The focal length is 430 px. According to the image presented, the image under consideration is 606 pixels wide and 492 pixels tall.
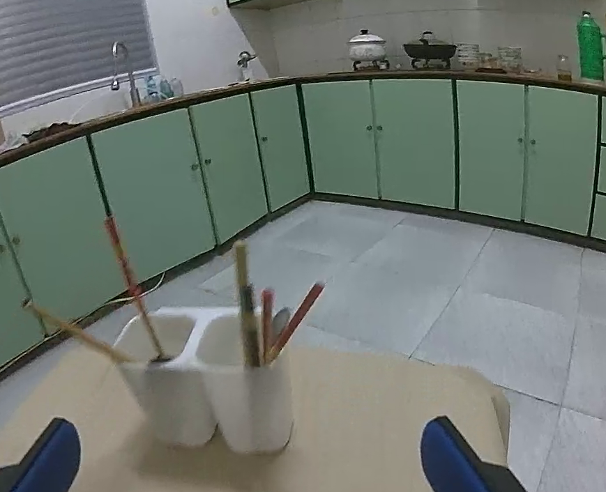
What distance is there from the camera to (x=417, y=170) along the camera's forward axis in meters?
2.250

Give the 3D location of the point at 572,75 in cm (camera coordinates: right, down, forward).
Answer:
(128.7, -84.4, 161.4)

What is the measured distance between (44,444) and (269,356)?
9.08 inches

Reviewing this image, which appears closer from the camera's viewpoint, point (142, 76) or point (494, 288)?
point (494, 288)

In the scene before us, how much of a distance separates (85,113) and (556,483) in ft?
7.948

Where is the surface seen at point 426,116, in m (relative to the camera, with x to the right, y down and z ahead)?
(0.644, -0.681, 2.085)

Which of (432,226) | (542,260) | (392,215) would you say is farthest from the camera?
(392,215)

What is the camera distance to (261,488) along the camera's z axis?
333mm

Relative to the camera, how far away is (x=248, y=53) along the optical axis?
9.127ft

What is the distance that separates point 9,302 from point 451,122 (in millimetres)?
2124

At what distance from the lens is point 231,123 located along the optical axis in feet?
6.753

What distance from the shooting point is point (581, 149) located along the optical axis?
5.407 feet

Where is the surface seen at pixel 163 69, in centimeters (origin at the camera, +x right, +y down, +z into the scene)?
(-78.3, -106.9, 228.3)

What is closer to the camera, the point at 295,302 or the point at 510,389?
the point at 510,389

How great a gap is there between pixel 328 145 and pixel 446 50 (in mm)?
913

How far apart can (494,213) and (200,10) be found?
6.982 ft

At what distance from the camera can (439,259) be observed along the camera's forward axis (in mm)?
1821

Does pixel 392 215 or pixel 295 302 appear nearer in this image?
pixel 295 302

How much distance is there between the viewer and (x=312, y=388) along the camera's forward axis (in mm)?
447

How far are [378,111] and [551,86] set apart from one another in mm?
952

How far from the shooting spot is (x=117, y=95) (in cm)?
207.9

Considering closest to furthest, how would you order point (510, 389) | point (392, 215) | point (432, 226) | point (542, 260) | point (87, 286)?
point (510, 389), point (87, 286), point (542, 260), point (432, 226), point (392, 215)

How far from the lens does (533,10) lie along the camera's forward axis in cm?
189.5
